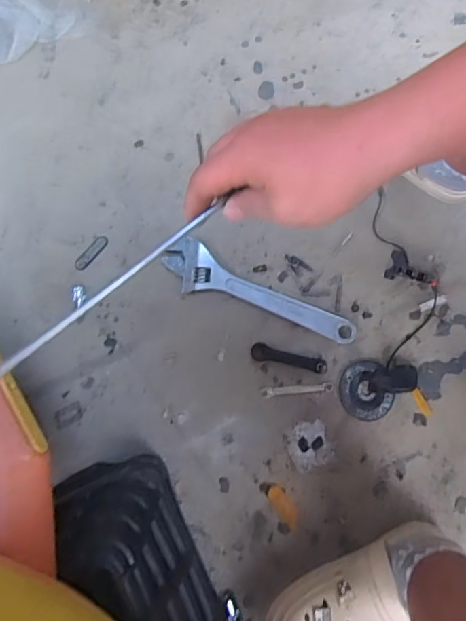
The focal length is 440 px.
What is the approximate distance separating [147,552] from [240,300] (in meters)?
0.344

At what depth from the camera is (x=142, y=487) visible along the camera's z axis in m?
0.697

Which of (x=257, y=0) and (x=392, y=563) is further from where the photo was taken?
(x=257, y=0)

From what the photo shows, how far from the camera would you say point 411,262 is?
71.7 centimetres

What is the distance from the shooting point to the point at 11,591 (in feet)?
1.501

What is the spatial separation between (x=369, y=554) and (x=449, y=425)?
209 millimetres

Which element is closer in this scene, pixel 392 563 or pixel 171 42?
pixel 392 563

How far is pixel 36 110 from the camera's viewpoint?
894 millimetres

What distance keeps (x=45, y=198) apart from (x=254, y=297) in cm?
45.3

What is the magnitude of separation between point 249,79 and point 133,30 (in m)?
0.285

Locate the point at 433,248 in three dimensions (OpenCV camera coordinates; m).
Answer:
(0.351, -0.113, 0.710)

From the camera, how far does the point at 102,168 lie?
85.0 centimetres

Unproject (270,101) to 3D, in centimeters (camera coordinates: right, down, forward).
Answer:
(7.2, -41.7, 78.3)

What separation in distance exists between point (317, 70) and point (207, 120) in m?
0.244

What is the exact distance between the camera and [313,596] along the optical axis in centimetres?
65.0

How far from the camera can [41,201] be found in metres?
0.878

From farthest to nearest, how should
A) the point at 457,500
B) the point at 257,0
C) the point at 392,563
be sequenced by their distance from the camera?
1. the point at 257,0
2. the point at 457,500
3. the point at 392,563

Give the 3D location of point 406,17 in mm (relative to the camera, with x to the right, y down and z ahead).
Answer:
(354, -603, 730)

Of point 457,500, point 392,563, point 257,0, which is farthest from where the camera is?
point 257,0

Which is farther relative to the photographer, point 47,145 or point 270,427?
point 47,145

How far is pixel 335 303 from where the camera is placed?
2.455ft

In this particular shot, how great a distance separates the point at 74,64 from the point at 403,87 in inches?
34.58

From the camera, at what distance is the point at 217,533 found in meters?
0.775
